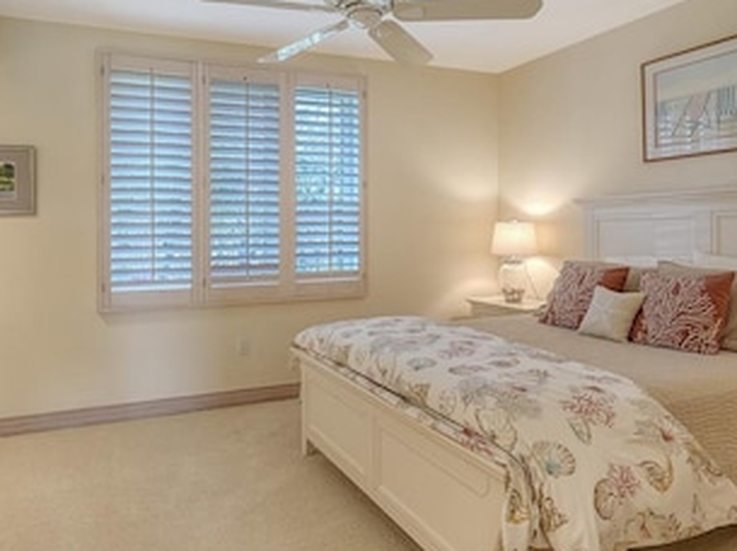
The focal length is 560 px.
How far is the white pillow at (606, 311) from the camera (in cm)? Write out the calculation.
Edge pixels: (578, 332), (642, 294)
Actual size ≈ 36.8 cm
Apparent size = √((642 - 578)² + (332 - 294)²) = 74 px
Depth = focal length · actual size / apparent size = 560 · 36.8 / 74 = 278.5 cm
